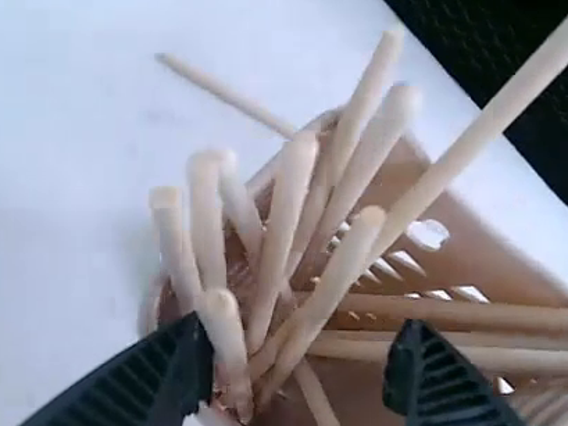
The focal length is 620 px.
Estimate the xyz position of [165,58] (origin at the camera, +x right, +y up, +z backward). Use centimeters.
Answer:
(-6.0, 7.8, -31.8)

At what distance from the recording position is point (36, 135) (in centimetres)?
28.1

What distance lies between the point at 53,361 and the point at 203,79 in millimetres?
156

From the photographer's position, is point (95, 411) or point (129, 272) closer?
point (95, 411)

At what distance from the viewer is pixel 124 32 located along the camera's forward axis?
31.2 cm

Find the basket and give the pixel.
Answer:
(485, 279)

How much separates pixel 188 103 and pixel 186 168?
3.5 cm

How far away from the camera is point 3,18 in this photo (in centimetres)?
28.9

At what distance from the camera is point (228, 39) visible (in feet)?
1.094

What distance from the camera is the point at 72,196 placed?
0.920ft

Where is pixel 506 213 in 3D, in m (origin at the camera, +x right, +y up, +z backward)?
(0.129, 0.000, -0.375)

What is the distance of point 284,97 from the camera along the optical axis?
33.7 centimetres

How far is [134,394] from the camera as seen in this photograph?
10.2 centimetres

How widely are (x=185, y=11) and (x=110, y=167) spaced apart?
0.096m

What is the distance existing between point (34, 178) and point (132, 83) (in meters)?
0.068

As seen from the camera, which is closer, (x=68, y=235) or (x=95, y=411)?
(x=95, y=411)

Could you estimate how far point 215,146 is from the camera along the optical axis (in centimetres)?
31.5
